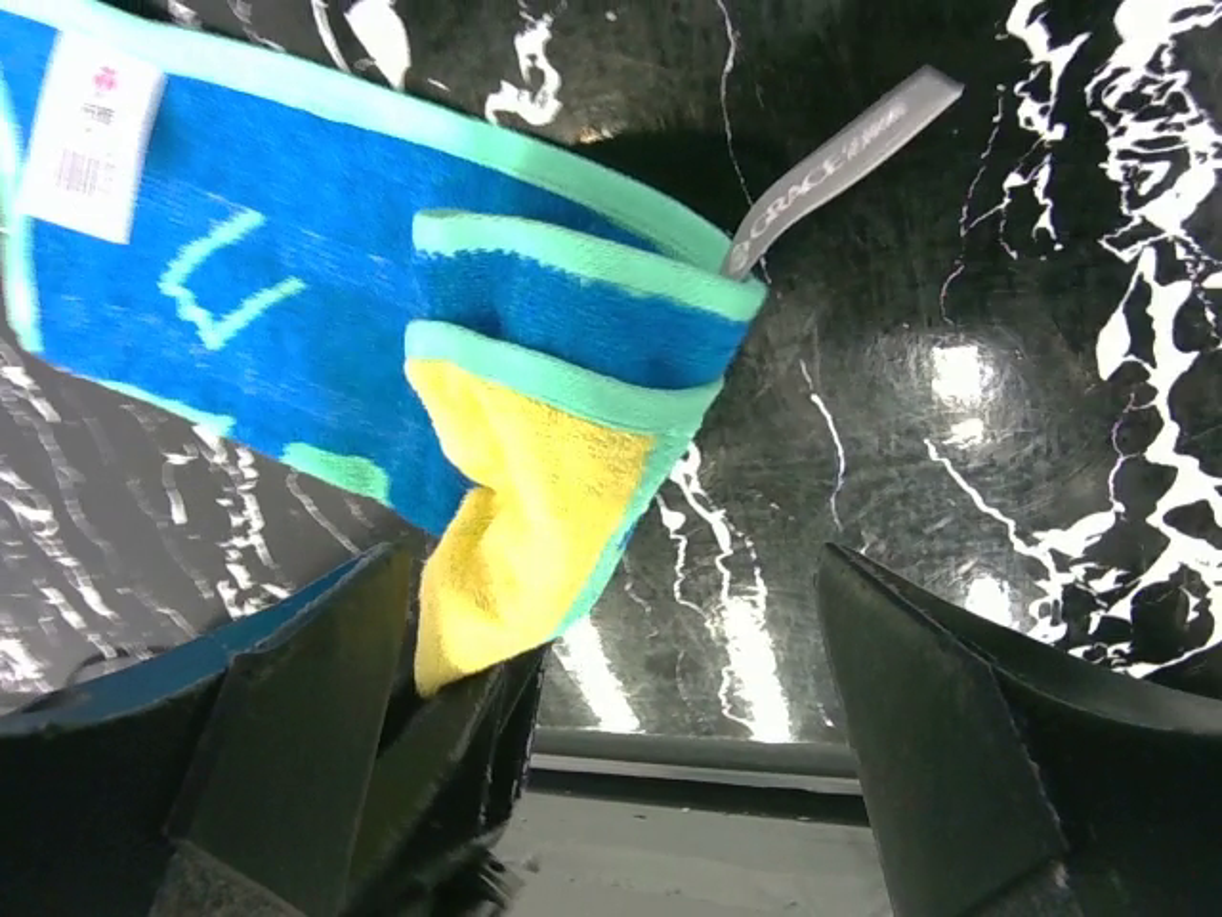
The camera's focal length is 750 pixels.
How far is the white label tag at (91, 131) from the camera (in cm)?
23.0
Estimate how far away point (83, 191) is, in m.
0.227
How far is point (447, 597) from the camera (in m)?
0.201
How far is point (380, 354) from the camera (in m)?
0.233
